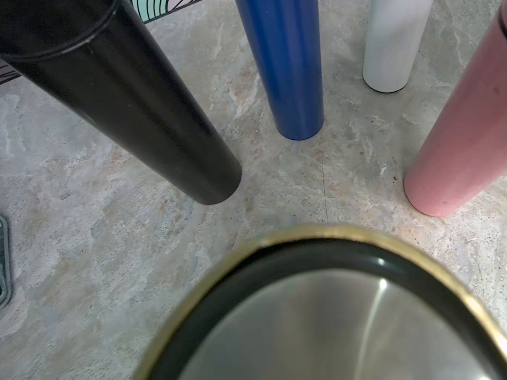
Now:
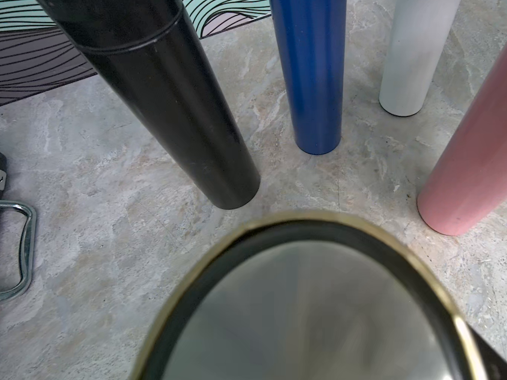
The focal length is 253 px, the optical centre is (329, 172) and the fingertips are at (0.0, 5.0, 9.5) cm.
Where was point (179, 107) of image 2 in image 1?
[135, 111]
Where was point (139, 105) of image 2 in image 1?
[89, 112]
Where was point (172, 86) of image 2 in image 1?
[123, 89]
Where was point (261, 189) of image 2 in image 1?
[243, 180]
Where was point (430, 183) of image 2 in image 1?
[418, 165]
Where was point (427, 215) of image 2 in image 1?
[414, 197]
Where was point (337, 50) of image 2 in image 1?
[309, 30]
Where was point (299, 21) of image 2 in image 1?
out of view
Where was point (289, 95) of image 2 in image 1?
[263, 80]
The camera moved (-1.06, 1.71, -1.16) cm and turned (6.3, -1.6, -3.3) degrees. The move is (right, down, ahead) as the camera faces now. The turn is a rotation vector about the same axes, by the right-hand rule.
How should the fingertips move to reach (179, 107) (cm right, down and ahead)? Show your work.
Same point in image 1: (135, 111)
Lens distortion: small
Without the rotation = (135, 111) rotated by (-6.3, 1.6, 3.3) degrees = (153, 130)
Disparity in x = 153 − 179 = -26 px
Pixels from centre = 153 − 329 = -176 px
Depth = (focal length × move right − pixels from centre × move ahead) ÷ disparity = (253 × (-1.06) − (-176) × (-1.16)) ÷ (-26) = (-268.18 − 204.16) ÷ (-26) = -472.34 ÷ (-26) = 18.2 cm
Right of the camera ≈ -10.8 cm
Down from the camera ≈ -4.4 cm
From the fingertips = (right, down, depth) − fingertips = (-10.8, -4.4, 18.2) − (0.0, 5.0, 9.5) = (-10.8, -9.4, 8.7) cm
Between the fingers? no
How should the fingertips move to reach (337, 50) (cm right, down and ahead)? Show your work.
Same point in image 1: (309, 30)
Lens distortion: small
Without the rotation = (309, 30) rotated by (-6.3, 1.6, 3.3) degrees = (324, 64)
Disparity in y = 64 − 50 = 14 px
Pixels from centre = 64 − 172 = -108 px
Depth = (focal length × move down − pixels from centre × move ahead) ÷ disparity = (253 × 1.71 − (-108) × (-1.16)) ÷ 14 = (432.63 − 125.28) ÷ 14 = 307.35 ÷ 14 = 22.0 cm
Right of the camera ≈ 0.7 cm
Down from the camera ≈ -9.9 cm
From the fingertips = (right, down, depth) − fingertips = (0.7, -9.9, 22.0) − (0.0, 5.0, 9.5) = (0.7, -14.9, 12.5) cm
Between the fingers? no
